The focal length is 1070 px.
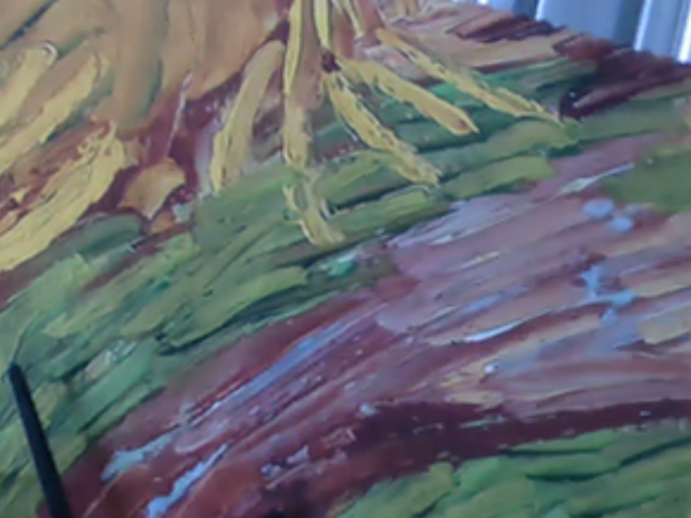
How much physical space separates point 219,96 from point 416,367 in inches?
5.08

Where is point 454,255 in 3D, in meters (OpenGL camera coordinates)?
(0.042, 0.001, -0.412)

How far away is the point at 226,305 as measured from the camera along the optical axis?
1.344 feet

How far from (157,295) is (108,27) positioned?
0.346ft

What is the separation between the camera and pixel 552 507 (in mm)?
403

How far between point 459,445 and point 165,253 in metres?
0.14

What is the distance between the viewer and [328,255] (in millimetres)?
411

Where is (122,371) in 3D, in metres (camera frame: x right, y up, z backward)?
(-0.085, -0.043, -0.408)

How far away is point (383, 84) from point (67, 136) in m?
0.12

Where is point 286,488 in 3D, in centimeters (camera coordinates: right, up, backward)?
(-2.3, -8.7, -40.3)

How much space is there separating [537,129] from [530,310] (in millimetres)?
70

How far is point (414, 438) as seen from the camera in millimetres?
406

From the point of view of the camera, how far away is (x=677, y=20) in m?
0.42

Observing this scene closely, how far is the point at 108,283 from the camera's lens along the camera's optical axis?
410mm

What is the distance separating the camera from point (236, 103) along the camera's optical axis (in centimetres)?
41.7

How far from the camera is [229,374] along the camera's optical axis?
1.334ft

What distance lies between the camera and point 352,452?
405 millimetres

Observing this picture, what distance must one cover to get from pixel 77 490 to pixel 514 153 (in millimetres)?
211
